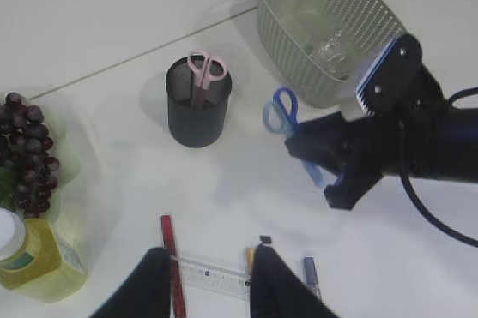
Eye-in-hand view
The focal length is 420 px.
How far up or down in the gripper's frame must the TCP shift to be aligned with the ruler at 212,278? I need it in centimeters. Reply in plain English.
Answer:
For the arm to point straight at the ruler at 212,278, its up/down shift in the end effector's frame is 24.7 cm down.
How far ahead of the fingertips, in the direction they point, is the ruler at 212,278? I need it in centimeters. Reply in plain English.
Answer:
Projected onto the approach axis, the distance from the fingertips to the ruler at 212,278 comes to 33.9 cm.
